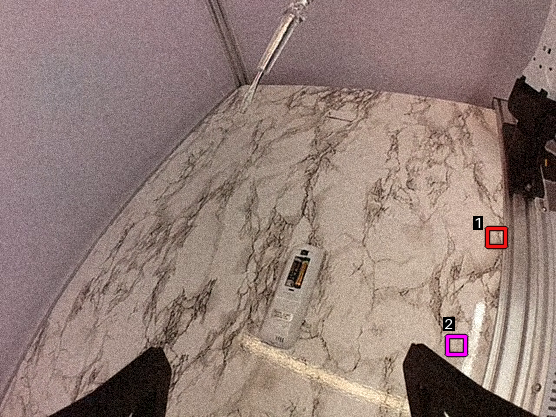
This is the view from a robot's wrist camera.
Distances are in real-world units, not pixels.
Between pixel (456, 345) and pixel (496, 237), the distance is 0.172m.
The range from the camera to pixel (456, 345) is 0.279m.
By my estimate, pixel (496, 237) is 0.345m from the camera.
